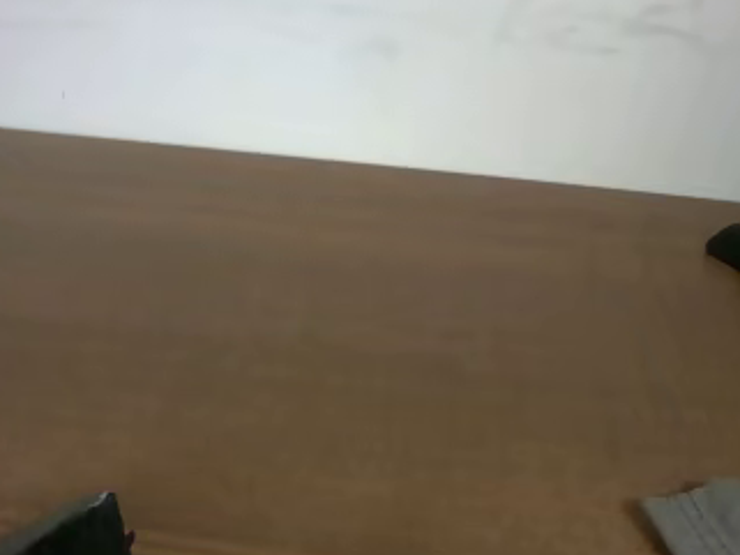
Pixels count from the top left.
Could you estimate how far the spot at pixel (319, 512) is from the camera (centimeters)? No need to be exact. 32 cm.
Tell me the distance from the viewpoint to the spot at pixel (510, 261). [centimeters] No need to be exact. 50 cm.
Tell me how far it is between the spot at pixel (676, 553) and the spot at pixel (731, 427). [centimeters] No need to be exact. 10 cm.
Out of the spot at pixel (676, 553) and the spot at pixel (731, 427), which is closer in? The spot at pixel (676, 553).
